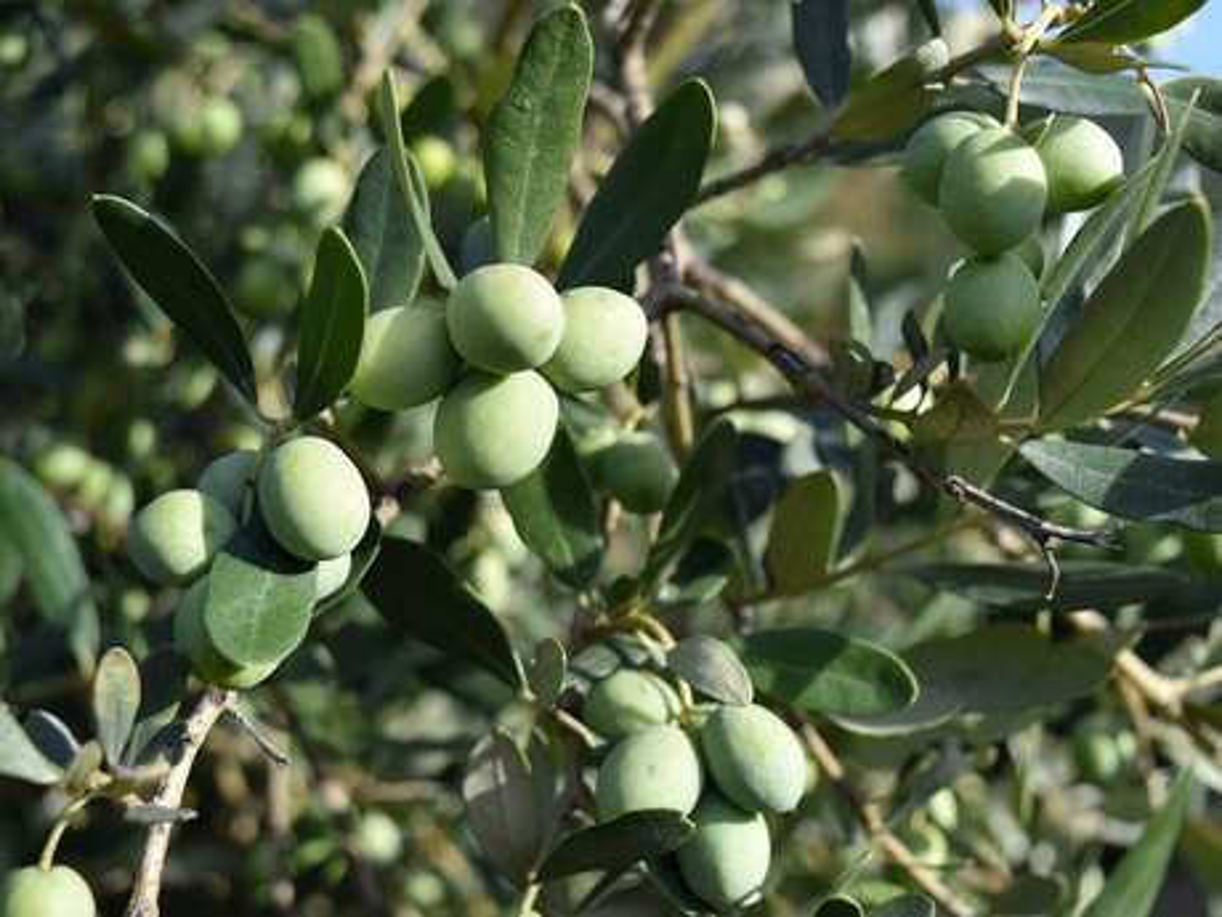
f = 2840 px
I need the actual distance from the unripe olive at pixel (312, 498) to the narrow green leaf at pixel (413, 184), not the on-screen one. In inches, please. Just the number. Answer: 2.1
How far does the camera sit from point (614, 322), in inches? Just the number. Answer: 17.4
Is the unripe olive at pixel (312, 498) or the thin twig at pixel (880, 827) the nearer one? Answer: unripe olive
What's the z-distance of the olive cluster at pixel (498, 365) from the camera, in inches? Just the number. Answer: 16.9
Is the green olive at pixel (994, 190) nearer the camera than point (545, 498), or is it the reverse? Answer: green olive at pixel (994, 190)
